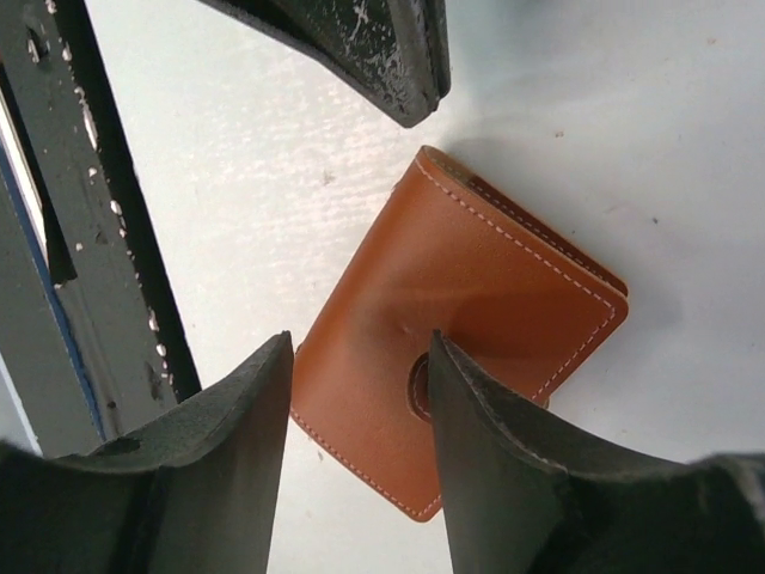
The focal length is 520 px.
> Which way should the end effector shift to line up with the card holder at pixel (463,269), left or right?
right
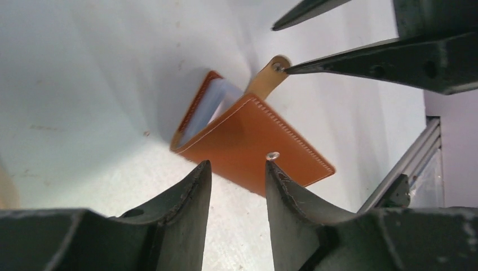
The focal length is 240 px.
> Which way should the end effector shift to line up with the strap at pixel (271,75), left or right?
right
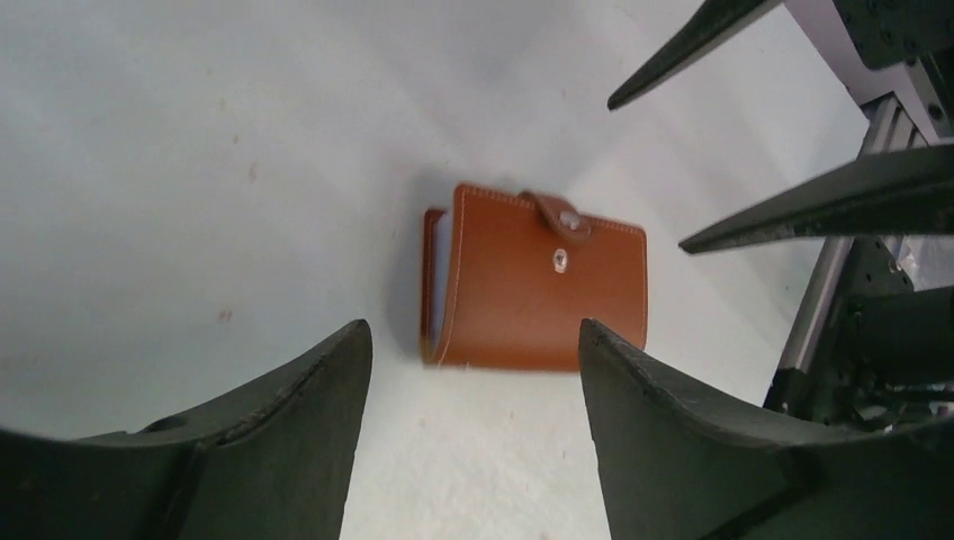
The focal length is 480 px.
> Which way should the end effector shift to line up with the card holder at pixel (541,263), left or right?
right
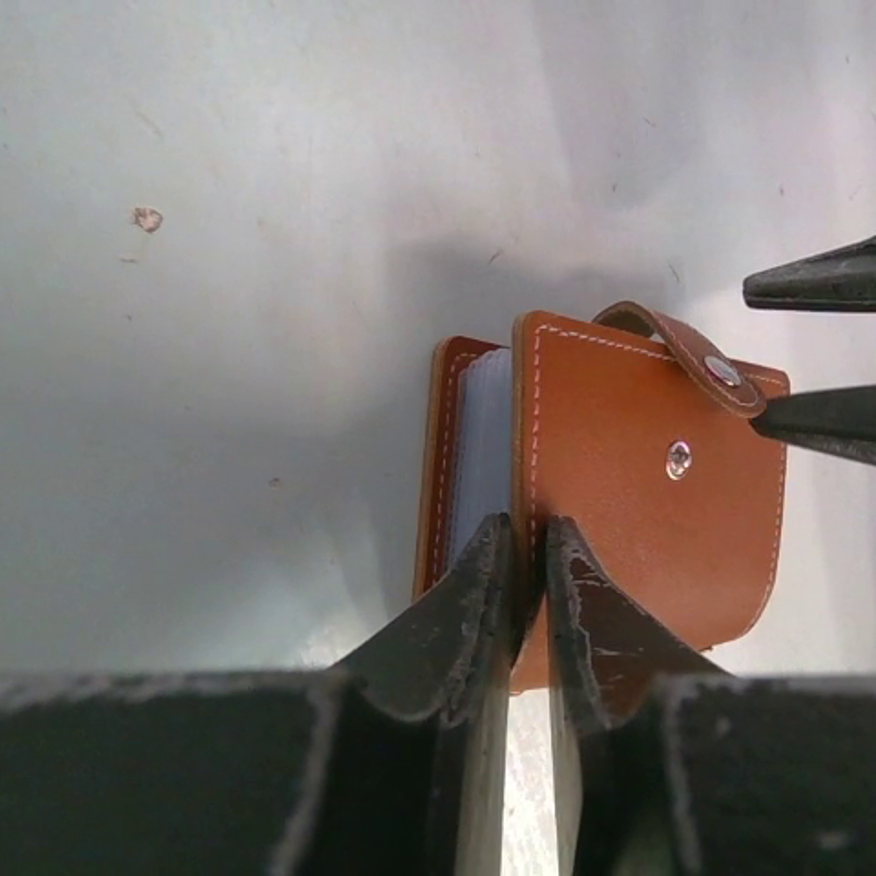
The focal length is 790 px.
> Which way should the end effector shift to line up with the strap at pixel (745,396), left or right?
right
